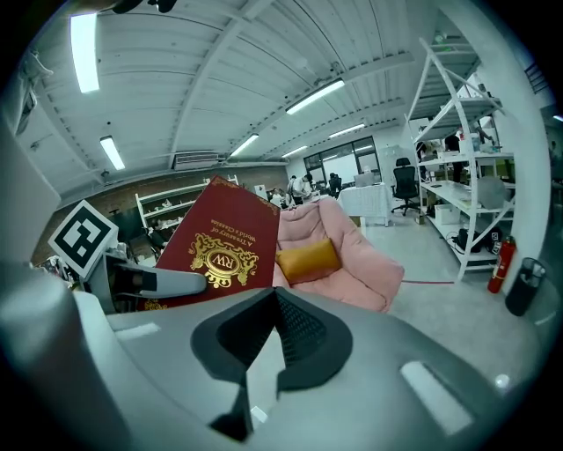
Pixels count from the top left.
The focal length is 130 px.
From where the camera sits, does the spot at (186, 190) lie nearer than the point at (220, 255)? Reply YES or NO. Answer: NO
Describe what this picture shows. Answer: A fisheye view from a gripper shows a dark red book with gold lettering held up in a bright workshop-like office, with a pink armchair, white shelving and desks beyond it.
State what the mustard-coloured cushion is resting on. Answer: The mustard-coloured cushion is on the pink armchair.
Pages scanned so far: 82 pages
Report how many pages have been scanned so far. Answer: 82 pages
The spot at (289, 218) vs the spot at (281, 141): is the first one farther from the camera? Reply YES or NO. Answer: NO
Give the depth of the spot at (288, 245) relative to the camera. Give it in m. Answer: 0.878 m
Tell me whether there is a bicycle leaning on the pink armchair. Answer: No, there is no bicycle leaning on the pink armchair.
